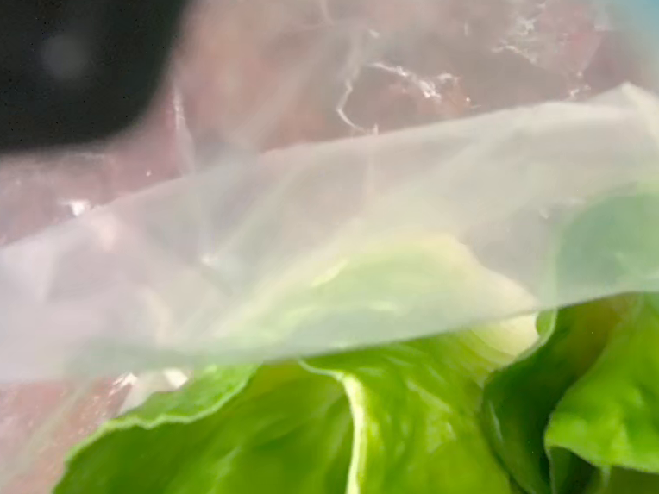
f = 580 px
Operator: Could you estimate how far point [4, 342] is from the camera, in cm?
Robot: I'd estimate 33.3 cm.
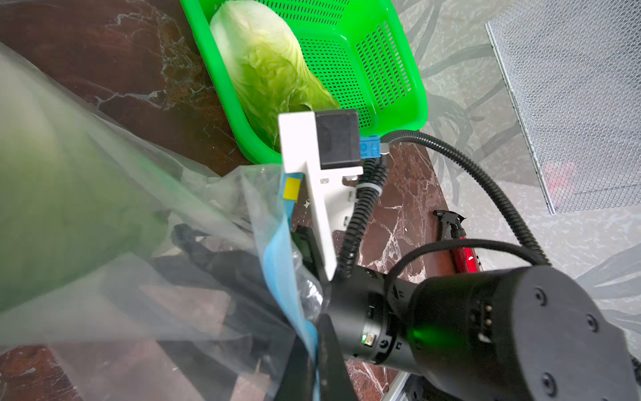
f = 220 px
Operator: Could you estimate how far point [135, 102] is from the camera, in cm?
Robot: I'd estimate 24.2 cm.
